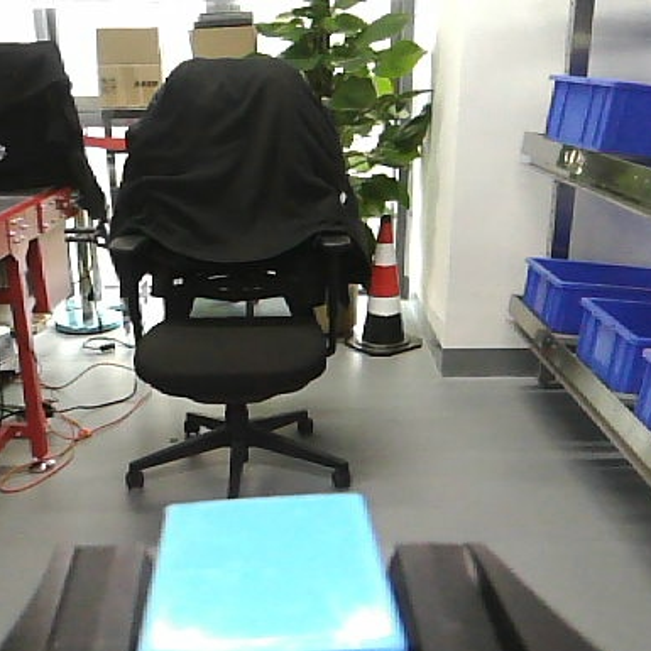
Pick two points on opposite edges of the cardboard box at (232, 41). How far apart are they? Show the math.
Actual size ≈ 21.9 cm
Edge pixels: (191, 41), (256, 41)
Size in the image = 256 − 191 = 65 px
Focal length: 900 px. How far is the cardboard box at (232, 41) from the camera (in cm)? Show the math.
Depth = focal length × actual size ÷ size in the image = 900 × 21.9 ÷ 65 = 303.2 cm
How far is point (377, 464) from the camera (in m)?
2.400
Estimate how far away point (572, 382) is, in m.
2.223
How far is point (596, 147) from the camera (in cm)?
208.9
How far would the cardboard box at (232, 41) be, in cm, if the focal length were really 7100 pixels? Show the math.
Depth = focal length × actual size ÷ size in the image = 7100 × 21.9 ÷ 65 = 2392.2 cm
